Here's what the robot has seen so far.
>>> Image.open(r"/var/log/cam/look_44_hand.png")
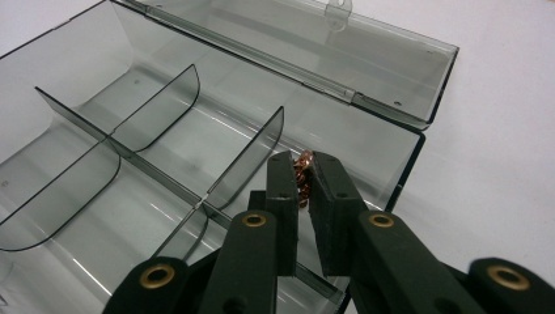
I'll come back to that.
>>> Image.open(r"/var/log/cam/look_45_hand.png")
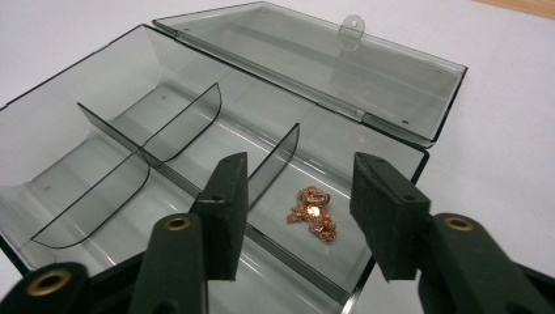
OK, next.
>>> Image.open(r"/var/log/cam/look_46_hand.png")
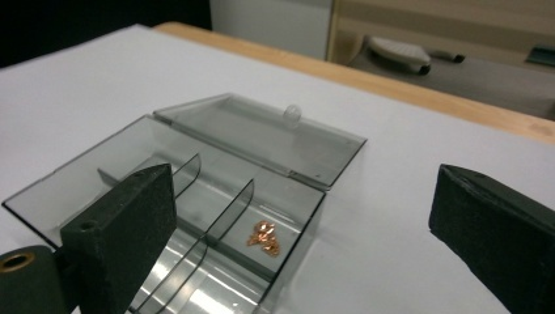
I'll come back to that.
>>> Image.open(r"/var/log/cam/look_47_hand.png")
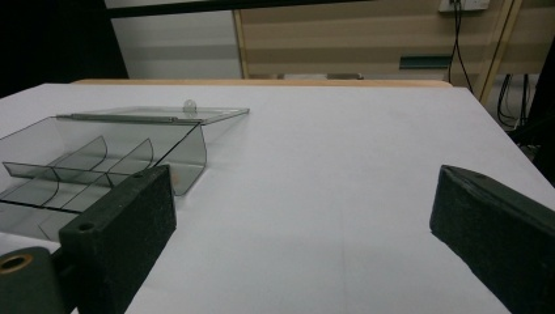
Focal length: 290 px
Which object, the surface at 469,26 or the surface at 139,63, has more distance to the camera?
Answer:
The surface at 139,63.
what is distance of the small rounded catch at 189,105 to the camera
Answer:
Around 38.8 centimeters.
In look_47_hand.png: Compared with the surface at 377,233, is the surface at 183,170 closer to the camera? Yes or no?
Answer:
No.
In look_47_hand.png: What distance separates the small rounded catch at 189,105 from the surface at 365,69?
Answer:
Around 113.5 centimeters.
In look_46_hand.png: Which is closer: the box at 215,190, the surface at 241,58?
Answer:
The box at 215,190.
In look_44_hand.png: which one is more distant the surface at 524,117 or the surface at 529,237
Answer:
The surface at 524,117.
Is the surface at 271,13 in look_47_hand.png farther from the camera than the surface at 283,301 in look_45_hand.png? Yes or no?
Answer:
Yes.
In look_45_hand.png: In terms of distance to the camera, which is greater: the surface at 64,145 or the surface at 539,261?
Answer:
The surface at 64,145.
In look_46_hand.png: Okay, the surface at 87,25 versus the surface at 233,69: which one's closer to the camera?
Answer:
The surface at 233,69.
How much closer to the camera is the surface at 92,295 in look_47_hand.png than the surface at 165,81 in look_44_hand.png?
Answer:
12.2 centimeters.
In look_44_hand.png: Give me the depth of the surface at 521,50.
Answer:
Around 19.3 centimeters.
